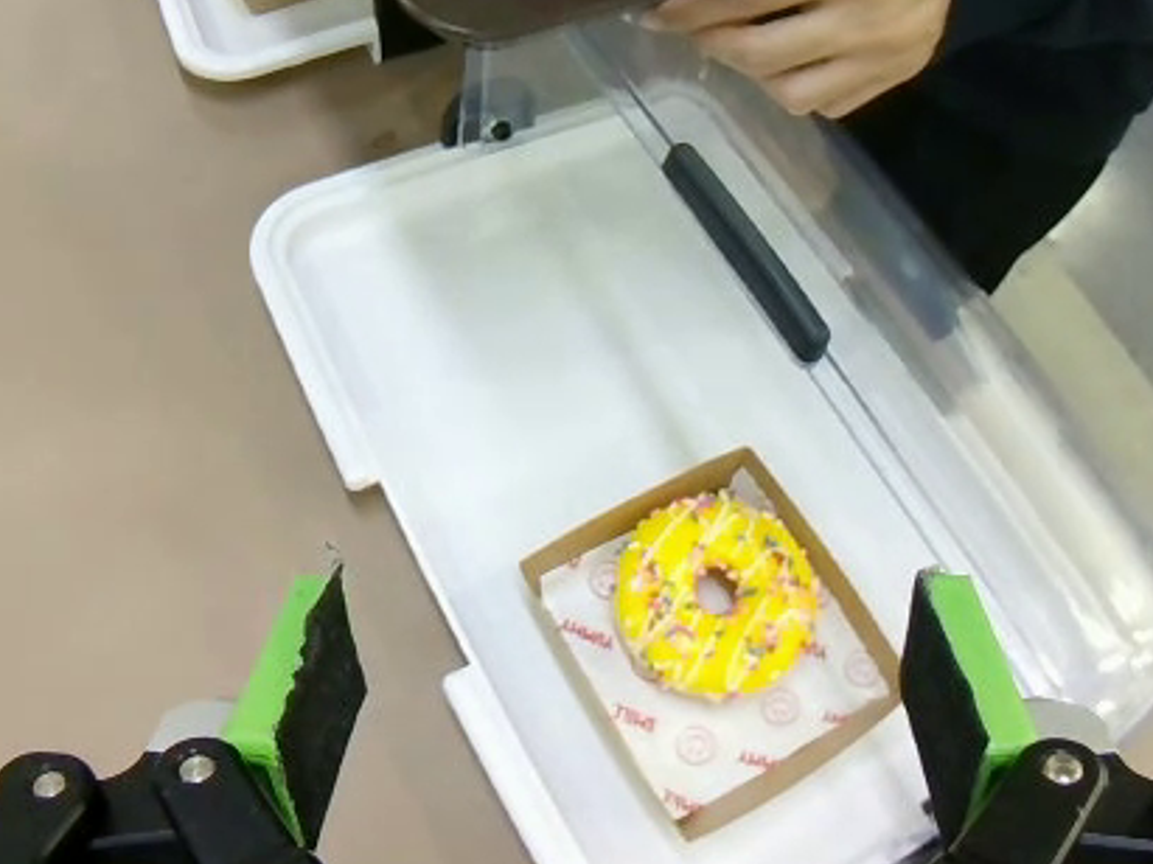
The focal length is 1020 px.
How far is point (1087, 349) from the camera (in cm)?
172.3
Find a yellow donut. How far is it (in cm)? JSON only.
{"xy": [699, 652], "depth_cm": 42.6}
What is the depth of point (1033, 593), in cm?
33.7
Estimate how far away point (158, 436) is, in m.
0.48
